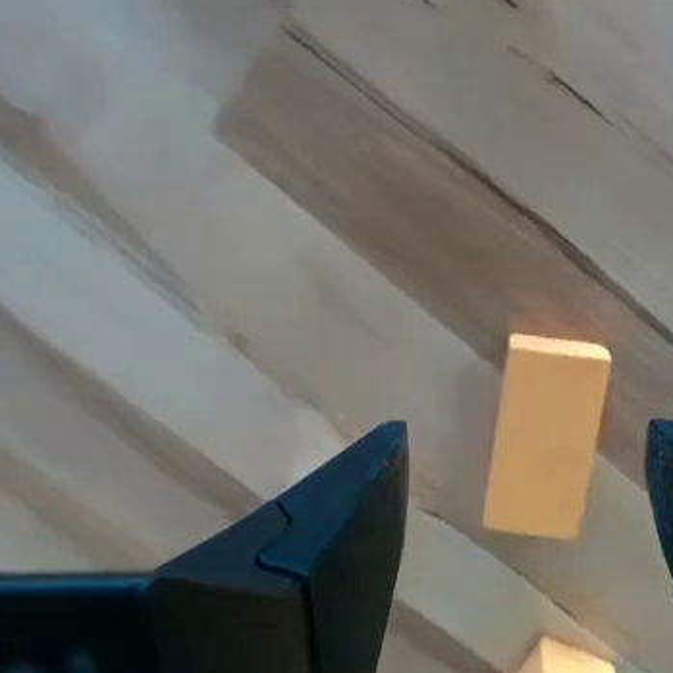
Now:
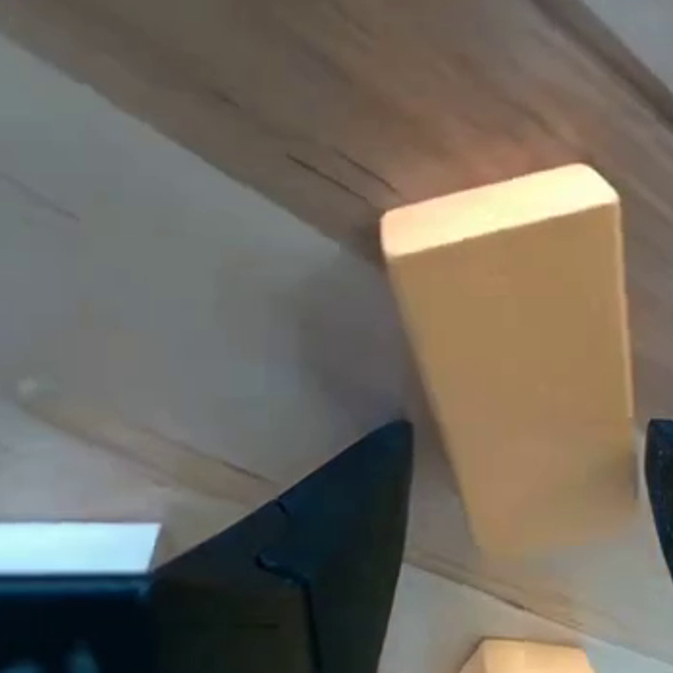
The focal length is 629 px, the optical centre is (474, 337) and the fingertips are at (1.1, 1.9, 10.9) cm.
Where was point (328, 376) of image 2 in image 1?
[464, 423]
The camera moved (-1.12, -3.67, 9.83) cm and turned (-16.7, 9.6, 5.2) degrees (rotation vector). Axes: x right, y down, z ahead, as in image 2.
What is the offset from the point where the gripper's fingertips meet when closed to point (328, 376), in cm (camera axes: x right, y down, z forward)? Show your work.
Same point in image 1: (464, 423)
Lens distortion: small
With the camera's turn undone = (464, 423) rotated by (16.7, -9.6, -5.2) degrees = (356, 244)
Disparity in y = 244 - 376 = -132 px
Pixels from centre = 244 - 337 = -93 px
Depth = (focal length * move down - pixels from centre * move ahead) / disparity = (629 * (-3.67) - (-93) * 9.83) / (-132) = (-2308.43 - (-914.19)) / (-132) = -1394.24 / (-132) = 10.6 cm
Right of the camera = (x - centre x) * depth / focal length = (328 - 474) * 10.6 / 629 = -2.5 cm
Down from the camera = (y - centre y) * depth / focal length = (376 - 337) * 10.6 / 629 = 0.7 cm
Offset = (right, down, depth) - fingertips = (-2.5, 0.7, 10.6) - (1.1, 1.9, 10.9) = (-3.6, -1.2, -0.3) cm
Between the fingers? maybe
